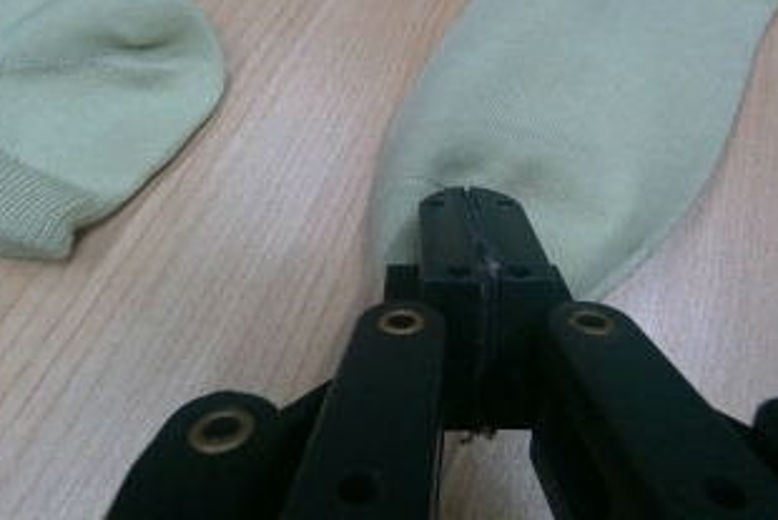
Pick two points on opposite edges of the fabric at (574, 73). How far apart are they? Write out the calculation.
Physical size ≈ 7.4 cm
Endpoints: (465, 11), (718, 155)
Apparent size = √((718 - 465)² + (155 - 11)²) = 291 px
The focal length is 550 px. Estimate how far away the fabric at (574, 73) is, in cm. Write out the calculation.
Depth = focal length · physical size / apparent size = 550 · 7.4 / 291 = 14.0 cm
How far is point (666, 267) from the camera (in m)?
0.12
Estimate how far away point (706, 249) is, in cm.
11.8
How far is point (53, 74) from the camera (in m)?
0.12
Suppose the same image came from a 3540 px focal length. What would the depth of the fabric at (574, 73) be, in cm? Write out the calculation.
Depth = focal length · physical size / apparent size = 3540 · 7.4 / 291 = 90.0 cm
